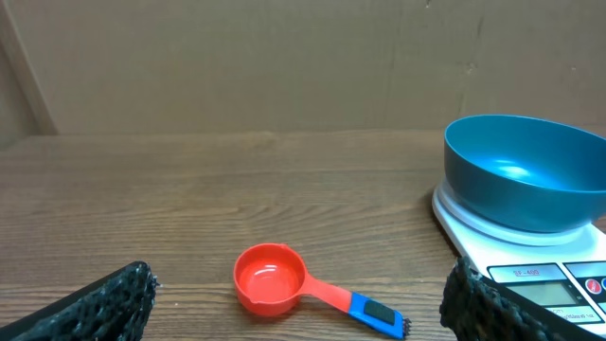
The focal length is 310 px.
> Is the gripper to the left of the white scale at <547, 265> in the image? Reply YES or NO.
YES
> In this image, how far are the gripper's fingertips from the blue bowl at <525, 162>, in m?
0.395
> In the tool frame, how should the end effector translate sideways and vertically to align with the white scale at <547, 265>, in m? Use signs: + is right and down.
(0.224, 0.129)
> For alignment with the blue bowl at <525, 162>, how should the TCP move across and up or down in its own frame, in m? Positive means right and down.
(0.273, 0.084)
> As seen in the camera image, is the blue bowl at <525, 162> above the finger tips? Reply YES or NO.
YES
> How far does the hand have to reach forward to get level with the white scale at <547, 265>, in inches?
5.6
